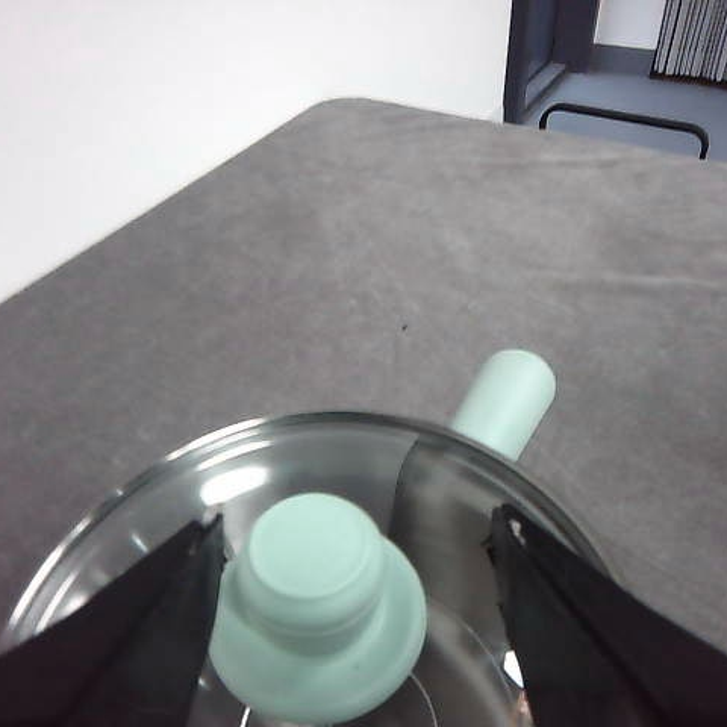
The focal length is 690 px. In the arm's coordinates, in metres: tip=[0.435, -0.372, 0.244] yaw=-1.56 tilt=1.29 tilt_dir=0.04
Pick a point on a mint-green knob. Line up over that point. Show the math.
Mint-green knob: pixel (317, 599)
Spot straight below the gripper: (377, 623)
Error right in the picture: about -0.011 m
Error up in the picture: about 0.000 m
Picture right, in the arm's axes = (cos(yaw), sin(yaw)) = (cos(-1.56), sin(-1.56)) = (0.011, -1.000)
Picture up, in the arm's axes = (-sin(yaw), cos(yaw)) = (1.000, 0.011)
Move = error right * picture right + error up * picture up = -0.011 * (0.011, -1.000) + 0.000 * (1.000, 0.011) = (0.000, 0.011) m
Target = tip + move = (0.435, -0.372) + (0.000, 0.011) = (0.435, -0.361) m
Length of the move = sqrt(0.000^2 + 0.011^2) = 0.011 m
Lined up already (within 0.02 m)? 0.011 < 0.02, so yes
